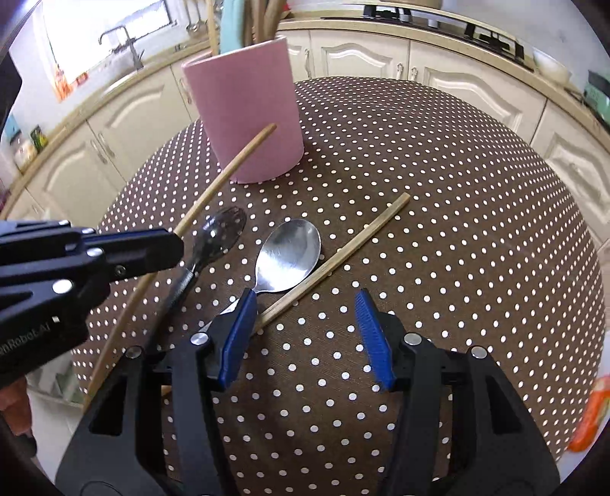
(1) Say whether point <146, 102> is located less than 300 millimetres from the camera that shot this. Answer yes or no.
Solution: No
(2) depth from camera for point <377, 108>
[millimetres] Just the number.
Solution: 251
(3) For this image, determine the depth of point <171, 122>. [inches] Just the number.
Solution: 33.0
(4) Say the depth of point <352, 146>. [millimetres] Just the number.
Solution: 206
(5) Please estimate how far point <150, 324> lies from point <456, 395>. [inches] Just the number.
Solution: 6.9
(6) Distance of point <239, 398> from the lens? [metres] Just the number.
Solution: 0.101
